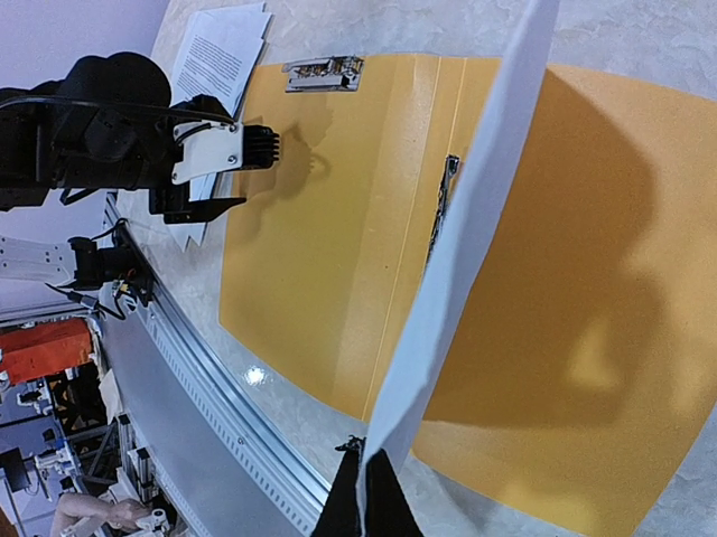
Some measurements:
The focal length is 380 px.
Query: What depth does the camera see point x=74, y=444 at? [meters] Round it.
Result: About 2.45 m from the camera.
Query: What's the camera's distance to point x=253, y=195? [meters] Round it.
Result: It's roughly 0.39 m from the lens.
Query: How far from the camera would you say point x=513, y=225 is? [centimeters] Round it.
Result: Roughly 24 cm from the viewpoint.
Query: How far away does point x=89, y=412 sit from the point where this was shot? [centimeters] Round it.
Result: Around 289 cm.
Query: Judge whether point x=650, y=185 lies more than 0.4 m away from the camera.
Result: No
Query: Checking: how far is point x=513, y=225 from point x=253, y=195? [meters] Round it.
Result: It's about 0.27 m.
